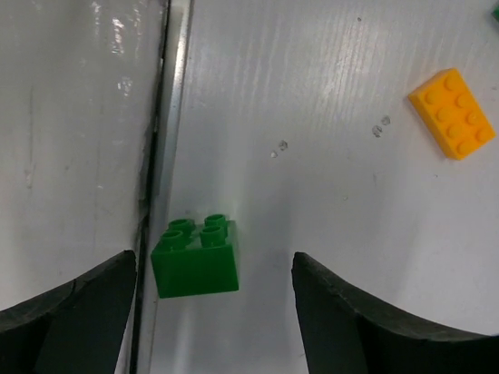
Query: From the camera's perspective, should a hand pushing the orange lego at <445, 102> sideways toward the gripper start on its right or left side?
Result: Right
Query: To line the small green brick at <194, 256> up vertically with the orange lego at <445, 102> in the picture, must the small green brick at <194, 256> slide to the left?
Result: No
